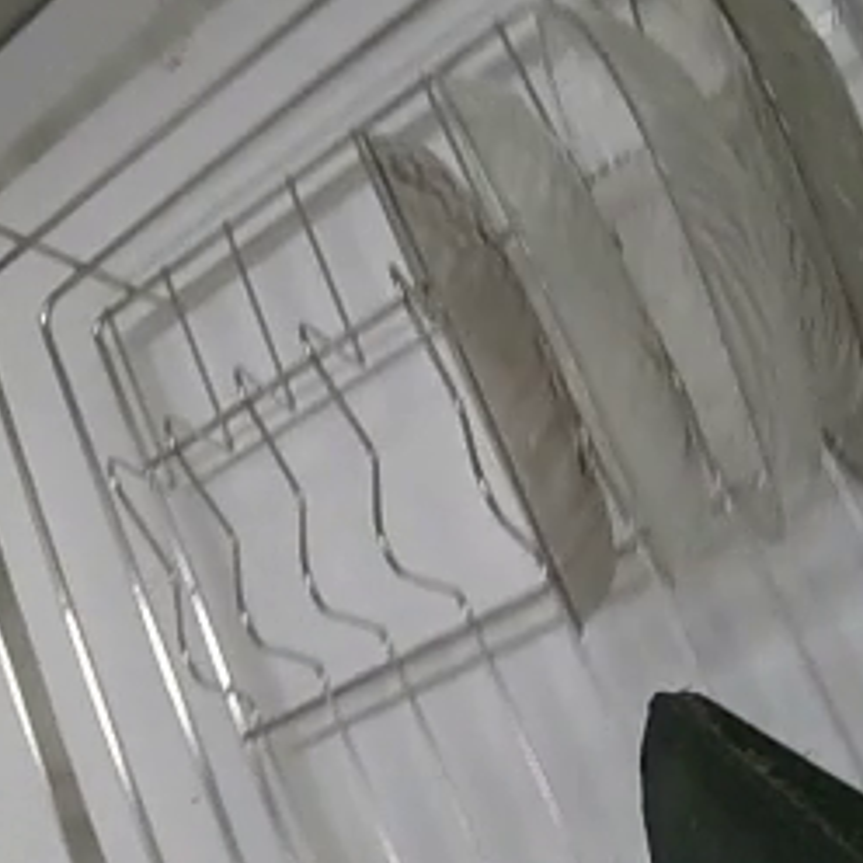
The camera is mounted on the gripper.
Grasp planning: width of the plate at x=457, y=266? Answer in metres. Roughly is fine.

Approx. 0.02 m

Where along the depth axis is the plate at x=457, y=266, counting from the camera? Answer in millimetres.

Approx. 314 mm

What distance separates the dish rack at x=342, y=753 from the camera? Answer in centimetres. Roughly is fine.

Approx. 49 cm

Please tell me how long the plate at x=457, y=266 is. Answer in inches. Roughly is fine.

Approx. 5 in

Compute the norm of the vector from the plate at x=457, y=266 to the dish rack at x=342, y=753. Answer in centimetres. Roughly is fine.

Approx. 23 cm

